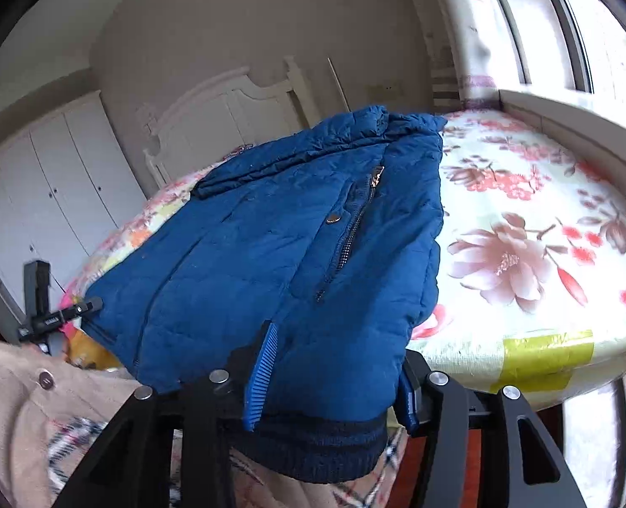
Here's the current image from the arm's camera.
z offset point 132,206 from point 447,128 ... 1.55 m
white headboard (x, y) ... 225,101
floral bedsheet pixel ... 526,247
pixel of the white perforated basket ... no white perforated basket in view
